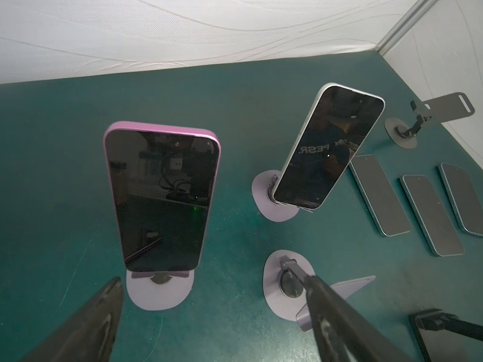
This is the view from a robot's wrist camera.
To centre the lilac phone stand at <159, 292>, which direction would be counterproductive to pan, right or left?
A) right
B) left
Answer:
A
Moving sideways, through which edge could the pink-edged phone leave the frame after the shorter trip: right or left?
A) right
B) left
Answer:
B
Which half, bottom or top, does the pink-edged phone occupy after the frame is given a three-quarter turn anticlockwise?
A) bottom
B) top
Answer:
B
